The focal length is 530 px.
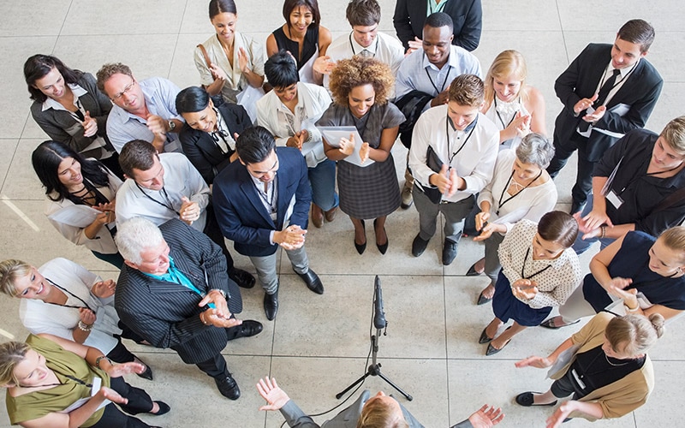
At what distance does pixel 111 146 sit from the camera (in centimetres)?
391

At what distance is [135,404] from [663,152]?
3499mm

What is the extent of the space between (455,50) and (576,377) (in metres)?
2.18

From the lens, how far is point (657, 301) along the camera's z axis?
288cm

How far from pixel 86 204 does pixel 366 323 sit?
212cm

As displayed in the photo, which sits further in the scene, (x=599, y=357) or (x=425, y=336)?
(x=425, y=336)

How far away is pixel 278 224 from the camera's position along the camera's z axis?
3480 mm

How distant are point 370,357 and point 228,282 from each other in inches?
47.6

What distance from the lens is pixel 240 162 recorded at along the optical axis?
10.4 ft

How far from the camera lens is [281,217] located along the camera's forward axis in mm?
3441

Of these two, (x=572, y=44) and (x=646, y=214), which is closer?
(x=646, y=214)

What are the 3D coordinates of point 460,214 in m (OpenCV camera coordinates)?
(0.84, 0.00, 3.78)

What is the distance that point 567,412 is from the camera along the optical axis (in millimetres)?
2809

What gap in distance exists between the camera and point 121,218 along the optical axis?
126 inches

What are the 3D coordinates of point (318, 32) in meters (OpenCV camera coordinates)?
(-0.18, -1.35, 3.95)

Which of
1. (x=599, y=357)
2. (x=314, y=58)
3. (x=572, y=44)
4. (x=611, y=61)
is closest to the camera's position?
(x=599, y=357)

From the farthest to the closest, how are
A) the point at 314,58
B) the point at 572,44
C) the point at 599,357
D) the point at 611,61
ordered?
the point at 572,44 → the point at 314,58 → the point at 611,61 → the point at 599,357

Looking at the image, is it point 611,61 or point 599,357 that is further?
point 611,61

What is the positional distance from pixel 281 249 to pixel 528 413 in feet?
7.30

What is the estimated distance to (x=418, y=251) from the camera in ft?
14.0

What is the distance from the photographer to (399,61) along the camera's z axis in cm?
388

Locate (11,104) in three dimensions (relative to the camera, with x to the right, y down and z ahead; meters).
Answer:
(-3.44, -1.13, 5.53)

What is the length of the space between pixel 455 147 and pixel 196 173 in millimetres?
1643
